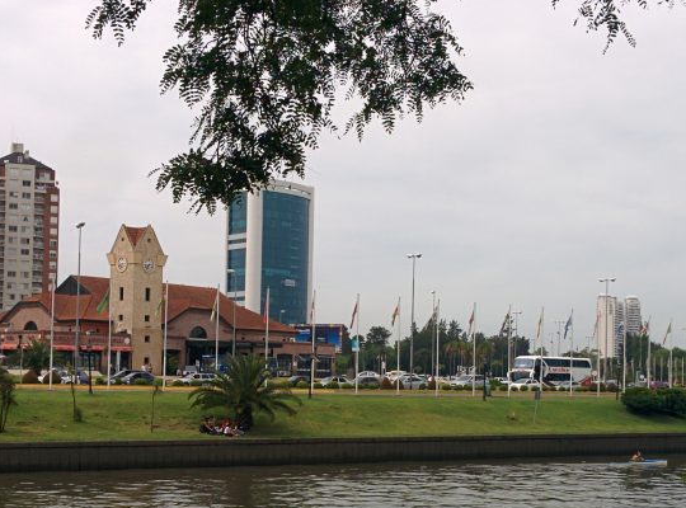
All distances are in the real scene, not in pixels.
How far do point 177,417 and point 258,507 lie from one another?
18753 mm

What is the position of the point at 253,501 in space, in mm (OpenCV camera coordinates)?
(-2587, 7134, 30289)

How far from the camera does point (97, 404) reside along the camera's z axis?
48.0 metres

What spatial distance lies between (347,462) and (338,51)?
37665 millimetres

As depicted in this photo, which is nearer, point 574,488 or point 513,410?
point 574,488

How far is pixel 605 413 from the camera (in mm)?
61510

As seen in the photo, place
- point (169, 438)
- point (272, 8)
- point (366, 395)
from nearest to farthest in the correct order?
point (272, 8)
point (169, 438)
point (366, 395)

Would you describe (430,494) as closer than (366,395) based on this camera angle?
Yes

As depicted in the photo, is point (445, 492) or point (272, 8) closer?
point (272, 8)

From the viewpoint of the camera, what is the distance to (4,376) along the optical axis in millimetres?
40379

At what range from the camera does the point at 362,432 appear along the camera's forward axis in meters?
49.3

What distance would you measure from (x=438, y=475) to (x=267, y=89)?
113 feet

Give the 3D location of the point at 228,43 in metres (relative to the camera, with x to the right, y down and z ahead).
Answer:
(-0.76, -1.38, 7.08)

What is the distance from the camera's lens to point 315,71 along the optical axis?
23.8 feet

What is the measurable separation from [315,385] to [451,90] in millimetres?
66311

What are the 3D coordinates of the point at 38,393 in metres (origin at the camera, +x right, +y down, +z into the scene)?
(-14.71, 6.72, 50.78)

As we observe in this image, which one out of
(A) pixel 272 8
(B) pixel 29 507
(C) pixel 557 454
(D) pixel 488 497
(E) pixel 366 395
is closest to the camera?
(A) pixel 272 8

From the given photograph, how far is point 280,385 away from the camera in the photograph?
6224cm

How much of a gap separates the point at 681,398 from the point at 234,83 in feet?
198

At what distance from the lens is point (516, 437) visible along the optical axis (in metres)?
49.6

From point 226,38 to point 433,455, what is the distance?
40.9 metres

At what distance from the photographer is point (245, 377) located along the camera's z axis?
45966 millimetres

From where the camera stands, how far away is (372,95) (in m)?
7.89
